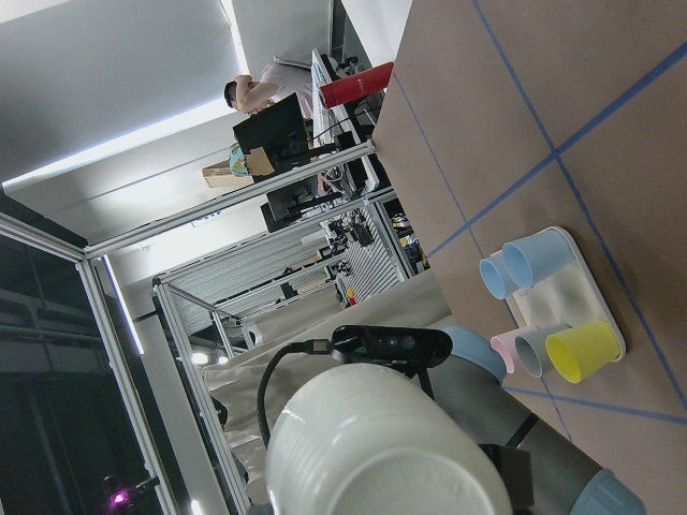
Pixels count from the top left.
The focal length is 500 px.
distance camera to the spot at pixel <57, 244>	123.5cm
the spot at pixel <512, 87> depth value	73.3cm
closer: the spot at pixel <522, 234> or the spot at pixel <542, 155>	the spot at pixel <542, 155>
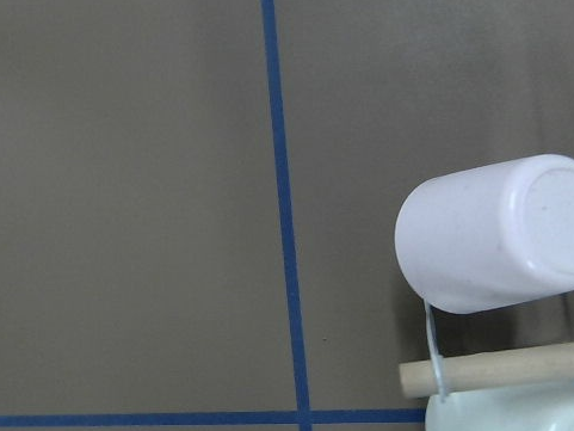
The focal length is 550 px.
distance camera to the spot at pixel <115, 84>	45.0cm
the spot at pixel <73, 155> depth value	45.9cm
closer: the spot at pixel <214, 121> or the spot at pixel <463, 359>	the spot at pixel <463, 359>
